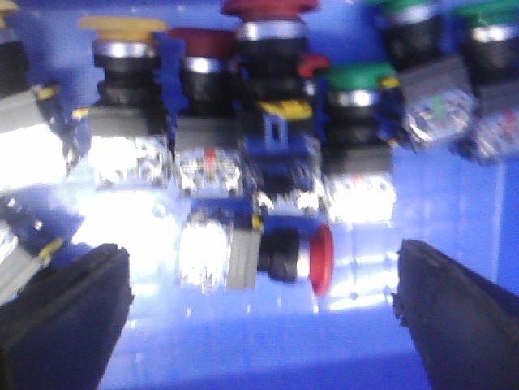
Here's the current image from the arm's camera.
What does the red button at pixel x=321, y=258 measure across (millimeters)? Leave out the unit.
12

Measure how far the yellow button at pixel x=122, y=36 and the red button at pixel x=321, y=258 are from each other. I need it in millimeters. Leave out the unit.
134

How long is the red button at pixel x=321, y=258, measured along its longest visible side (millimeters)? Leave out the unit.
36

